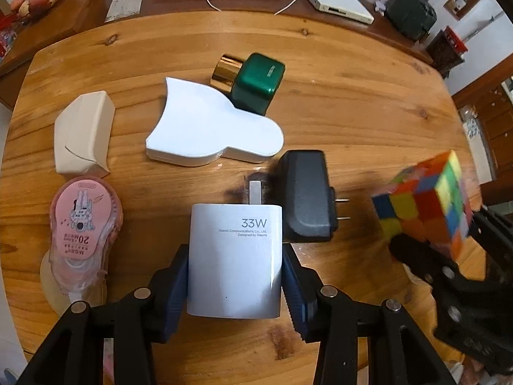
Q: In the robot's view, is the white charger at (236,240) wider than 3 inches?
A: no
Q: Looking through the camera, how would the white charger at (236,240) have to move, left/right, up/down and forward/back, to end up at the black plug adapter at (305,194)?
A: right 1.6 inches, up 0.8 inches, forward 1.1 inches
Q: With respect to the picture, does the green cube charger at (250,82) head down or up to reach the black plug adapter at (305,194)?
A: down
